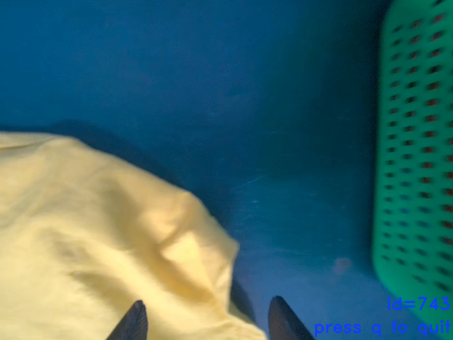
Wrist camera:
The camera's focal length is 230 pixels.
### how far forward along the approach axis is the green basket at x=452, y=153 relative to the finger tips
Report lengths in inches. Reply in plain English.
The fingertips would draw even with the green basket at x=452, y=153 after a forward move of 1.3 in.

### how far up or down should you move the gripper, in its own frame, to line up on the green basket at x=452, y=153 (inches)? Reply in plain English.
According to the wrist camera, the green basket at x=452, y=153 sits relative to the claw's center line at 2.2 in up.

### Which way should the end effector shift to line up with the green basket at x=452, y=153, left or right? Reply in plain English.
For alignment with the green basket at x=452, y=153, the direction of travel is right.

